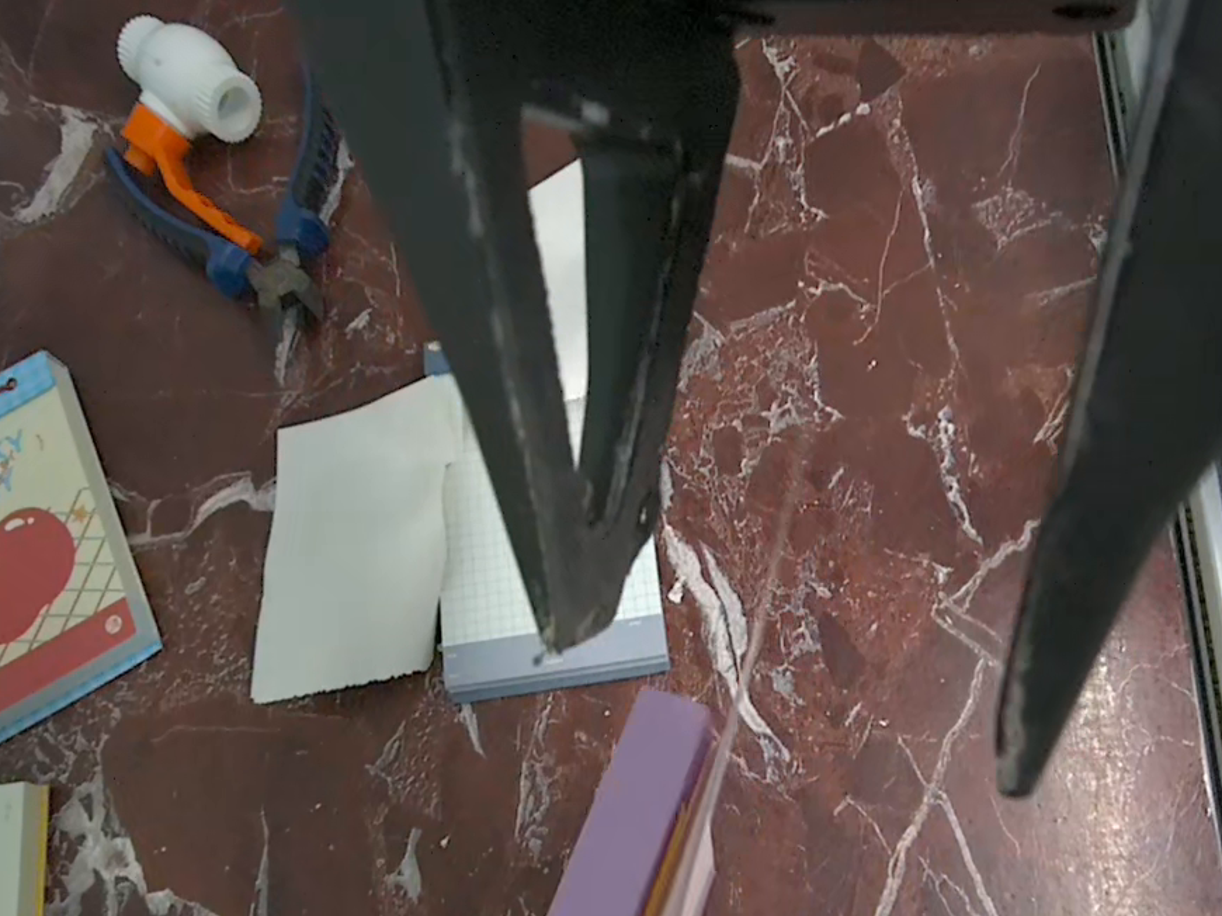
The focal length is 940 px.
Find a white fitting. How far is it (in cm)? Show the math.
Location: (201, 94)
Edges: (129, 22), (246, 138)
Size in the image = √((246 - 129)² + (138 - 22)²) = 165 px
Physical size ≈ 7.7 cm
Depth = focal length · physical size / size in the image = 940 · 7.7 / 165 = 43.9 cm
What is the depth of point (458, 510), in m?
0.40
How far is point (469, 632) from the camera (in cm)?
38.4
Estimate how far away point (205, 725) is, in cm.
40.1
